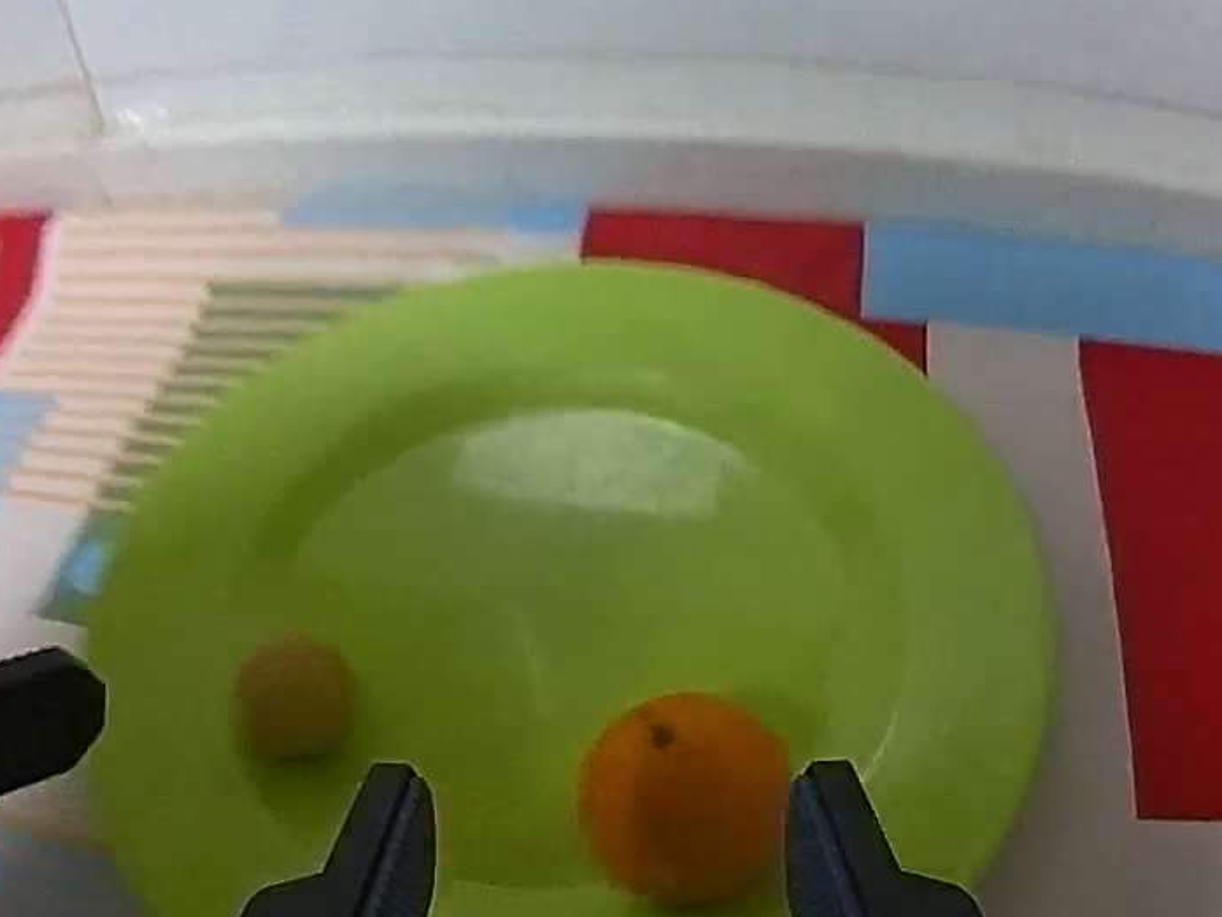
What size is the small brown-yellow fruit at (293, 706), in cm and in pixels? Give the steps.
True size ~ 2.7 cm
Edges: (290, 635), (297, 763)
Apparent size = sqrt((297 - 290)**2 + (763 - 635)**2) = 128 px
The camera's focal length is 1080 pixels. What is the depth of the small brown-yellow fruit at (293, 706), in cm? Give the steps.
Distance from the camera = focal length * true size / apparent size = 1080 * 2.7 / 128 = 22.8 cm
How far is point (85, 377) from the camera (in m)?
0.321
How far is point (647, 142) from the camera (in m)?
0.312
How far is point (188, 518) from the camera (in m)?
0.257
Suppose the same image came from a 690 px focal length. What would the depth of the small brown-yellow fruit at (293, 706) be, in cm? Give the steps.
Distance from the camera = focal length * true size / apparent size = 690 * 2.7 / 128 = 14.6 cm
